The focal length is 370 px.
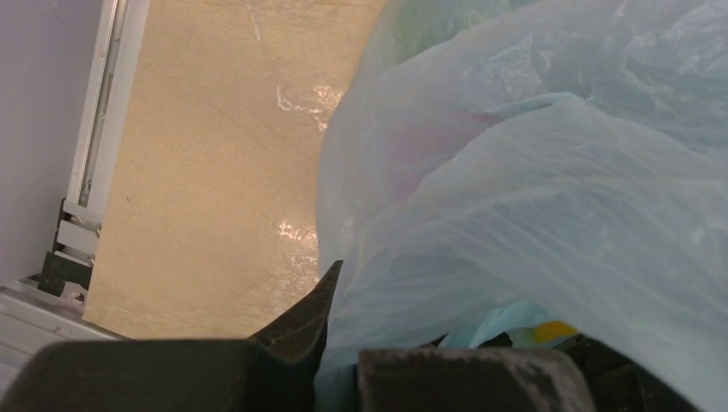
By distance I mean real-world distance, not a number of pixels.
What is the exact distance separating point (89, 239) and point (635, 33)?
420 mm

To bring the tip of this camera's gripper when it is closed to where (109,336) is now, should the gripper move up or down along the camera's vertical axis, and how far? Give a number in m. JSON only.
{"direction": "down", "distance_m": 0.082}

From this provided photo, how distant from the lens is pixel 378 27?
0.238 m

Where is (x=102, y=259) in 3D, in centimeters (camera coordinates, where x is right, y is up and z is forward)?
(-21.6, -4.1, 29.4)

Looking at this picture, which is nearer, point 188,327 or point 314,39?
point 314,39

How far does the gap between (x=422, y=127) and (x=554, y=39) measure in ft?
0.279

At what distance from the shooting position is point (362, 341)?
77 mm

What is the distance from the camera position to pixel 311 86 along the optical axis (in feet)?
0.824

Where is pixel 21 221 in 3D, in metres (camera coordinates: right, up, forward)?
(-0.284, -0.010, 0.297)

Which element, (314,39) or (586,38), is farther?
(314,39)

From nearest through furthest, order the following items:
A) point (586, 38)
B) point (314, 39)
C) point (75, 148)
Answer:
point (586, 38) → point (314, 39) → point (75, 148)

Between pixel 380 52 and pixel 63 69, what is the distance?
0.242 m

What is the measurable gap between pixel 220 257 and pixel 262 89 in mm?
131

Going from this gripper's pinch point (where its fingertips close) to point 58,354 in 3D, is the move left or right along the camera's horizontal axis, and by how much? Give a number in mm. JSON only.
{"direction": "left", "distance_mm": 20}

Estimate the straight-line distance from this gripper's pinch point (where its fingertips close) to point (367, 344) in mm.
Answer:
73

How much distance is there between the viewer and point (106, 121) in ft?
0.943

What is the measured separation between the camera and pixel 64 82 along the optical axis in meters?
0.280

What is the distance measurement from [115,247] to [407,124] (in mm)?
250

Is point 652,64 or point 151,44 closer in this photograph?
point 652,64

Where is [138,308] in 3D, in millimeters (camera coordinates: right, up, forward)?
(-191, -82, 301)

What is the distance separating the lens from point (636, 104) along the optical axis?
205mm

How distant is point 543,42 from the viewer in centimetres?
20.1

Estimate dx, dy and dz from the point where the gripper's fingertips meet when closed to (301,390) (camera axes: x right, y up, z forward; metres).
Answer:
(-0.001, 0.000, -0.099)

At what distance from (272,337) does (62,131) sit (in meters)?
0.324

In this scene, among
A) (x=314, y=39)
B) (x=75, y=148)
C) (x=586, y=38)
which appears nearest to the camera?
(x=586, y=38)

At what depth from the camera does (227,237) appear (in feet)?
0.919

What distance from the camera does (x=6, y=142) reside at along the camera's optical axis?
26.8 cm
